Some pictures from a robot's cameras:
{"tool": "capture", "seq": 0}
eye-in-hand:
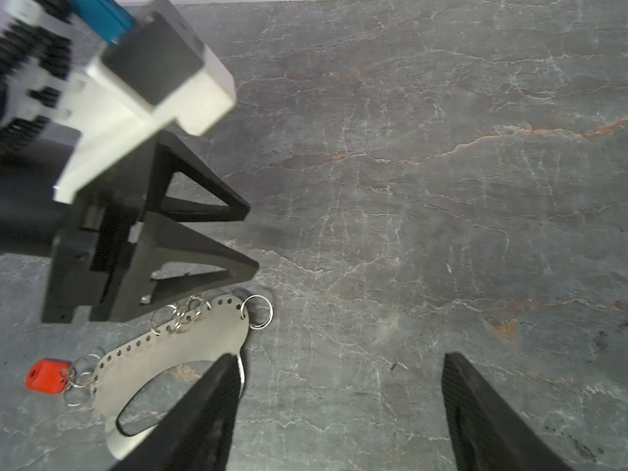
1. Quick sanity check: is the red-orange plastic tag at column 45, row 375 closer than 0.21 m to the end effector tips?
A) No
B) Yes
A
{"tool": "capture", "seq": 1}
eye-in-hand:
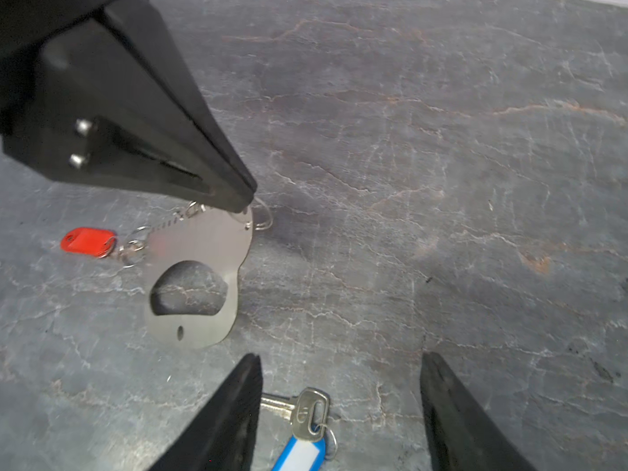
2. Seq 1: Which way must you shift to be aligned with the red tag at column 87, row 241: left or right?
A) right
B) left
B
